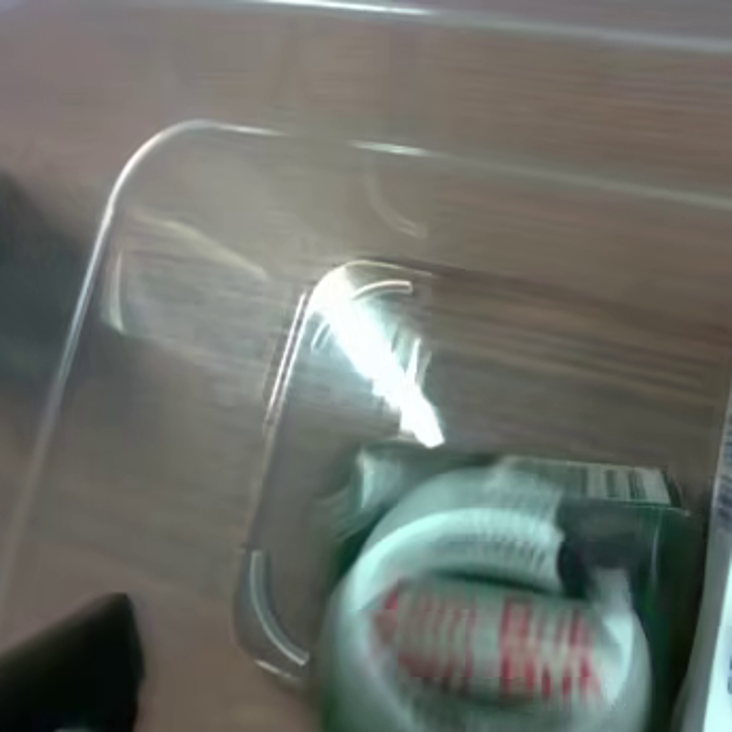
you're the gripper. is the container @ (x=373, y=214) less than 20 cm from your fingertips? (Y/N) Y
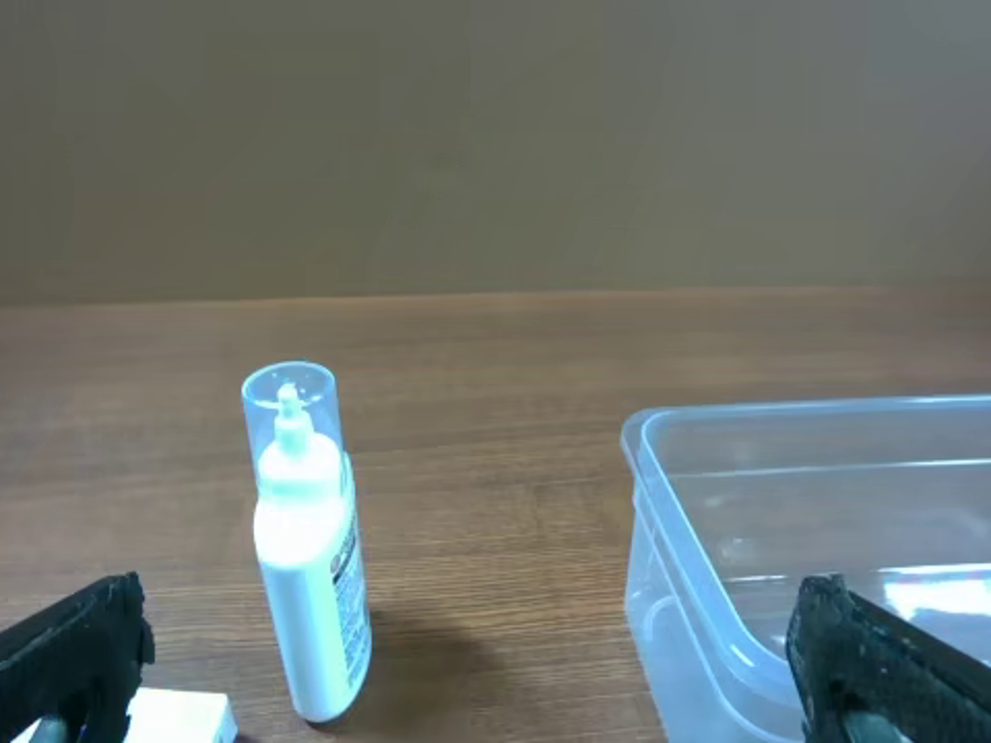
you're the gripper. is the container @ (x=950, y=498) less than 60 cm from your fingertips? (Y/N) Y
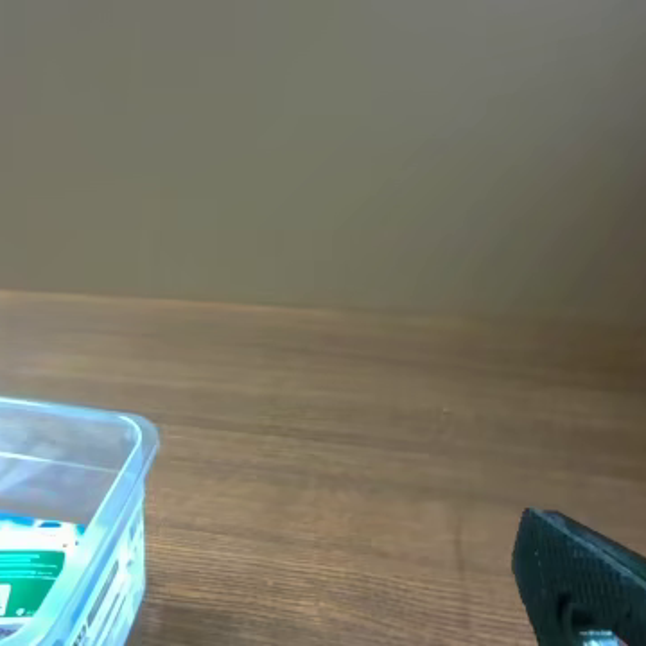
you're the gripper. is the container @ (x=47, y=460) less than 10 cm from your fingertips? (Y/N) N
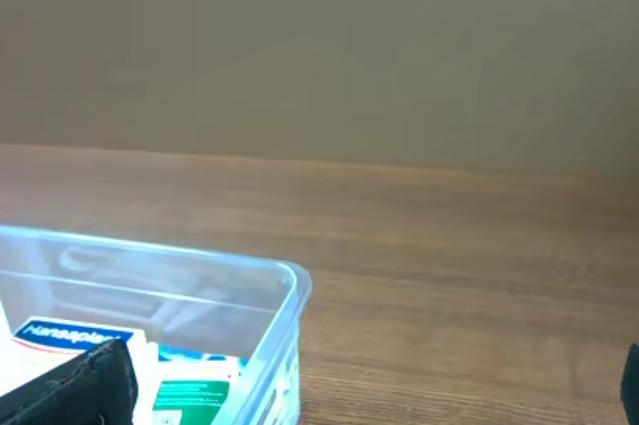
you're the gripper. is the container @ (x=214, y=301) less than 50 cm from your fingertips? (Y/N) Y
